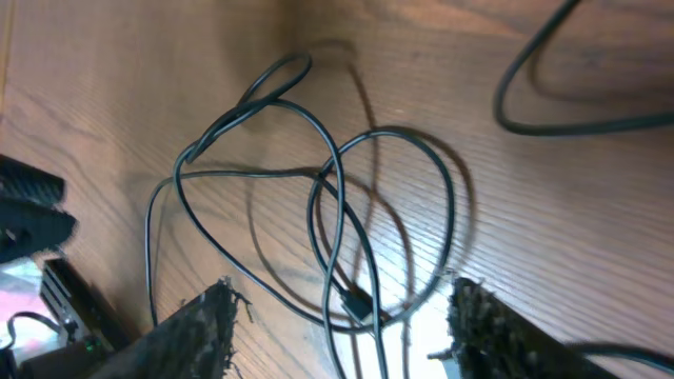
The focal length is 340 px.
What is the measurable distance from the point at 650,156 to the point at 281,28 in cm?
24.2

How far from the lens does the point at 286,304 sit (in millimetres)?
255

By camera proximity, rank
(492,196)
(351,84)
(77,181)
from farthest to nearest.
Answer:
(77,181) → (351,84) → (492,196)

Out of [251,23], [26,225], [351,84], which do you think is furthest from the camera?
[251,23]

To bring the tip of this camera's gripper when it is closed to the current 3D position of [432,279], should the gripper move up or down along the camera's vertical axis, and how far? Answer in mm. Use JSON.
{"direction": "down", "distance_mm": 20}

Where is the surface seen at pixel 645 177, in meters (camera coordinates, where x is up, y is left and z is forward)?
(0.005, -0.138, 0.151)

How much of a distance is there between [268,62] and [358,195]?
0.135 metres

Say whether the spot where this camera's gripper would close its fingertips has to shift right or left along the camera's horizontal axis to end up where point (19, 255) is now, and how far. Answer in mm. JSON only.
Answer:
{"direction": "left", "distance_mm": 137}

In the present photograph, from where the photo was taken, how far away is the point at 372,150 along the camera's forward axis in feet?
0.736

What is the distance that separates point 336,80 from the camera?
23.9 centimetres

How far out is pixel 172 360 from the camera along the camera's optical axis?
0.061 m

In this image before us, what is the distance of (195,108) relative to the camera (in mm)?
327

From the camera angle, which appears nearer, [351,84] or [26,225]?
[26,225]

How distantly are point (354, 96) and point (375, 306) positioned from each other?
0.456ft

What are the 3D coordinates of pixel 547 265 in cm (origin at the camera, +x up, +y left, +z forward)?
(-3.9, -10.8, 17.1)

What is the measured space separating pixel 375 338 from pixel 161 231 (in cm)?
25.9

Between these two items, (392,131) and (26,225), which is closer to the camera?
(26,225)

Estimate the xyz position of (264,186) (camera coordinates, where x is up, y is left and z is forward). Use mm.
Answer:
(1, 56, 278)

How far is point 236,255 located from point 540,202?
232 mm

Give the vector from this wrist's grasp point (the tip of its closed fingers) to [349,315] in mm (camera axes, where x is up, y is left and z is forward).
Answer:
(-53, -11, 140)

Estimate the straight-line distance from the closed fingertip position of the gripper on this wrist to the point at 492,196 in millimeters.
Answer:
128

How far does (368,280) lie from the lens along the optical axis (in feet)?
0.744

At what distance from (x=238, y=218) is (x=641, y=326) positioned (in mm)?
265

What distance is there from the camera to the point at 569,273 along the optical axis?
0.544ft

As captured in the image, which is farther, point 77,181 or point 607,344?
point 77,181

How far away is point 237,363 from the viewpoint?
0.977 feet

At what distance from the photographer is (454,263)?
0.643ft
